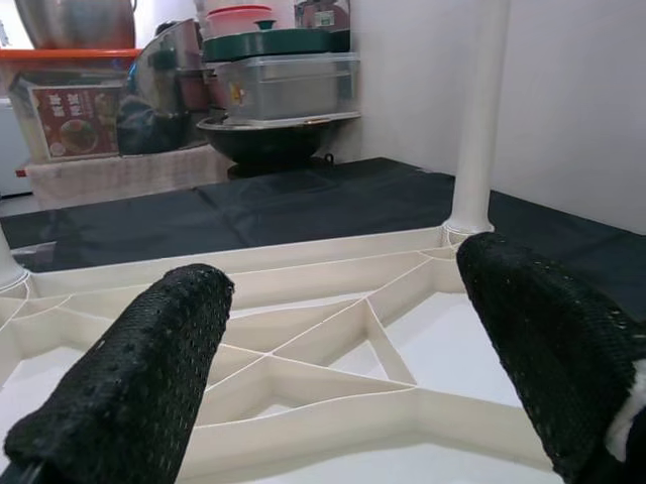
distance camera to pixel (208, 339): 8.9 centimetres
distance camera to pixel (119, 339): 6.5 centimetres
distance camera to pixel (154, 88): 111.7 centimetres
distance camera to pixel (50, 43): 103.6 centimetres
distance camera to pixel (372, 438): 22.2 centimetres
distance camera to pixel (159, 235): 54.7 centimetres
